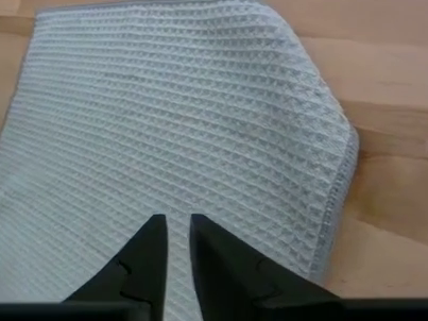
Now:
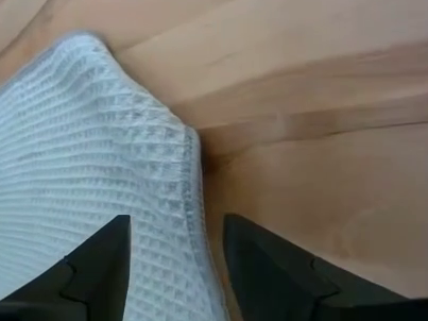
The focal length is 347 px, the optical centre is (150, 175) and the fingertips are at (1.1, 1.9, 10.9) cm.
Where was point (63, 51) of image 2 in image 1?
[235, 9]
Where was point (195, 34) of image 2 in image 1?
[380, 55]
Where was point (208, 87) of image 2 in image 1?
[371, 99]
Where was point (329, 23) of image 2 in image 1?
out of view
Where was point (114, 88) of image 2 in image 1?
[300, 65]
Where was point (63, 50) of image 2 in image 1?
[236, 8]
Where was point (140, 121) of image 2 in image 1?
[319, 100]
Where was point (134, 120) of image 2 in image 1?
[312, 97]
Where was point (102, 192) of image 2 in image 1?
[216, 138]
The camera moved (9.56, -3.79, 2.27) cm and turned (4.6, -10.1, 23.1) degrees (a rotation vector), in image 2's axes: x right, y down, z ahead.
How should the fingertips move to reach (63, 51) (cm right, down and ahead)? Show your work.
In image 1: (235, 9)
Lens distortion: small
Without the rotation = (235, 9) rotated by (-4.6, 10.1, -23.1) degrees = (228, 3)
Shift in x = 228 - 63 = 165 px
Pixels from centre = 228 - 150 = 78 px
Depth = (focal length × move right - pixels from centre × move ahead) / shift = (347 × 9.56 - 78 × 2.27) / 165 = (3317.32 - 177.06) / 165 = 3140.26 / 165 = 19.0 cm
Right of the camera = (x - centre x) × depth / focal length = (63 - 150) × 19.0 / 347 = -4.8 cm
Down from the camera = (y - centre y) × depth / focal length = (51 - 175) × 19.0 / 347 = -6.8 cm
Offset = (right, down, depth) - fingertips = (-4.8, -6.8, 19.0) - (1.1, 1.9, 10.9) = (-5.9, -8.7, 8.1) cm
Between the fingers? no
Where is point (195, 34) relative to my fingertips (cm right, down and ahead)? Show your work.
In image 1: (380, 55)
Lens distortion: small
Without the rotation = (380, 55) rotated by (-4.6, 10.1, -23.1) degrees = (397, -28)
Shift in x = 397 - 195 = 202 px
Pixels from centre = 397 - 150 = 247 px
Depth = (focal length × move right - pixels from centre × move ahead) / shift = (347 × 9.56 - 247 × 2.27) / 202 = (3317.32 - 560.69) / 202 = 2756.63 / 202 = 13.6 cm
Right of the camera = (x - centre x) × depth / focal length = (195 - 150) × 13.6 / 347 = 1.8 cm
Down from the camera = (y - centre y) × depth / focal length = (34 - 175) × 13.6 / 347 = -5.5 cm
Offset = (right, down, depth) - fingertips = (1.8, -5.5, 13.6) - (1.1, 1.9, 10.9) = (0.7, -7.4, 2.7) cm
Between the fingers? no
